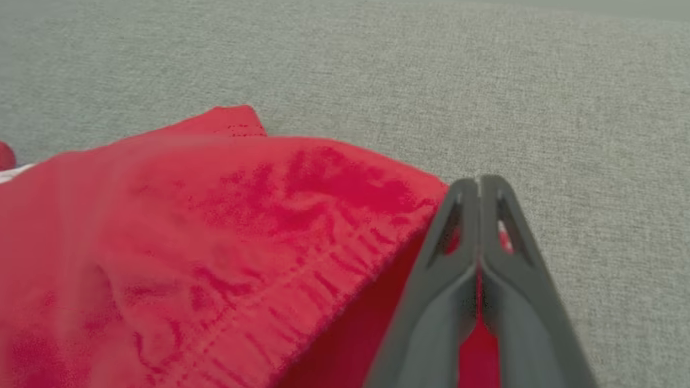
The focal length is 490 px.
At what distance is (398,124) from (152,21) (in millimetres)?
176

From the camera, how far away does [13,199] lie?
0.200 m

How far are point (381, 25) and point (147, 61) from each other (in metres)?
0.128

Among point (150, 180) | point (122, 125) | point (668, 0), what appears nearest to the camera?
point (150, 180)

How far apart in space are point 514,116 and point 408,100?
5.3 centimetres

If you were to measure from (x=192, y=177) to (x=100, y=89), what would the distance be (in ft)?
0.521

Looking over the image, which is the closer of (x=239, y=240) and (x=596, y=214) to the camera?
(x=239, y=240)

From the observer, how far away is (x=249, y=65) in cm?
27.3

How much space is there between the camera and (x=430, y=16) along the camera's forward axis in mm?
293

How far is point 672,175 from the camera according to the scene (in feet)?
0.626

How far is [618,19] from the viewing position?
27.7cm

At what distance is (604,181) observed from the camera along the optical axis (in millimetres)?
194

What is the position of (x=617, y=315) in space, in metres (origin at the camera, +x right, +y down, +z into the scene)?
(0.095, 0.044, 0.161)

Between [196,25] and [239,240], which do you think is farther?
[196,25]

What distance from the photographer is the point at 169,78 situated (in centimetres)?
27.3

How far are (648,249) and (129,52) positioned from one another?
0.280 m

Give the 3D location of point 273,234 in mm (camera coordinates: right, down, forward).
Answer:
(-17, 10, 129)

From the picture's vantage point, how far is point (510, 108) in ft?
0.751

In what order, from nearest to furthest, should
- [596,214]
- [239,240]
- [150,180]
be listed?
1. [239,240]
2. [150,180]
3. [596,214]

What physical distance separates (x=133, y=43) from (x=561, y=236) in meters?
0.253

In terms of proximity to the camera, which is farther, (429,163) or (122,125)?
(122,125)

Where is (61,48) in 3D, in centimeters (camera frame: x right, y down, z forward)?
(-15.5, -8.2, 30.5)

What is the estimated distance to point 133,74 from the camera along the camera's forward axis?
279 mm
